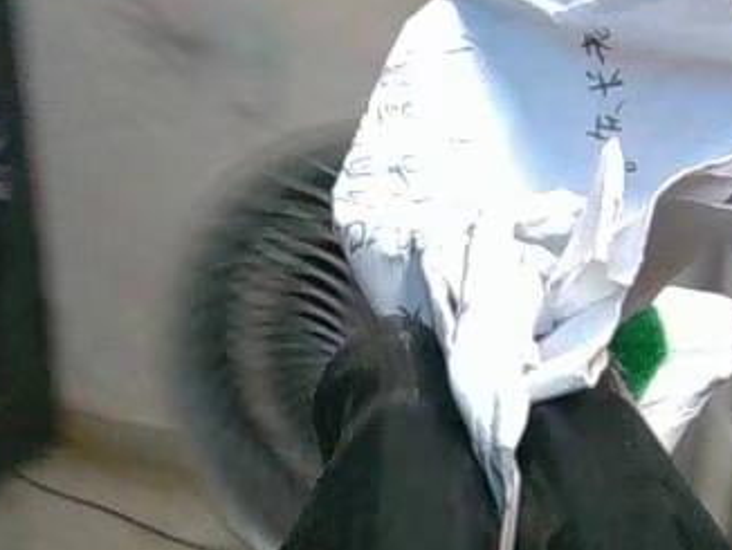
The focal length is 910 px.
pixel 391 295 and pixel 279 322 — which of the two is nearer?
pixel 391 295

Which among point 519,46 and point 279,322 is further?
point 279,322

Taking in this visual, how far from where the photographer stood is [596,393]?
0.073 meters

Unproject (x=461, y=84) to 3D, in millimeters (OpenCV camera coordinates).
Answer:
(12, -24, 117)

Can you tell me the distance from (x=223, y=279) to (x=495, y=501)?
43.3 cm

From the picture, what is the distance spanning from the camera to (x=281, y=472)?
1.662 feet

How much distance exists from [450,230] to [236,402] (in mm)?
418

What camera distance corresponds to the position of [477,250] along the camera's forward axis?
9.1 centimetres

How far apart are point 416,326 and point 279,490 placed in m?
0.442

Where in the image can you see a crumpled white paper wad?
(575, 178)

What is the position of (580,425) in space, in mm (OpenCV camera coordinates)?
(16, 12, 68)

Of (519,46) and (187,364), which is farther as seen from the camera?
(187,364)

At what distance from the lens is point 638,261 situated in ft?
0.293

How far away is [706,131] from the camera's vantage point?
0.317 feet

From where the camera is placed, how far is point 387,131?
11.5cm

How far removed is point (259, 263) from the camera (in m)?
0.484

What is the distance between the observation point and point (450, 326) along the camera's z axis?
0.262ft

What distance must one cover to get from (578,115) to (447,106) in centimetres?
1.7
